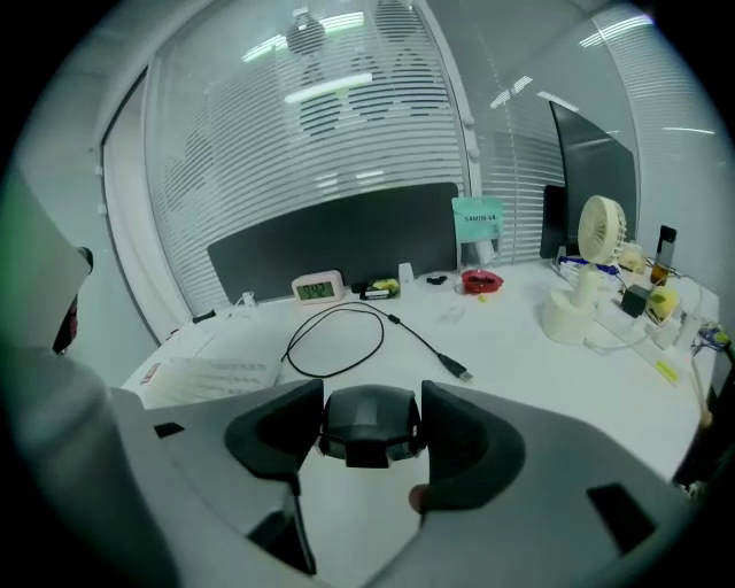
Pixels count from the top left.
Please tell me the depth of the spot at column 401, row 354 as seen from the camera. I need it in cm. 26.3 centimeters
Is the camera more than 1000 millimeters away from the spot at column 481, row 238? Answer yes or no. no
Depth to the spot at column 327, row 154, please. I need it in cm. 41.2 centimeters
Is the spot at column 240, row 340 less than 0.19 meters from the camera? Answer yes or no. no
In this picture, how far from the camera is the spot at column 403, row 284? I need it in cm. 48.9 centimeters
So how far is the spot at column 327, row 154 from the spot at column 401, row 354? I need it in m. 0.544 meters
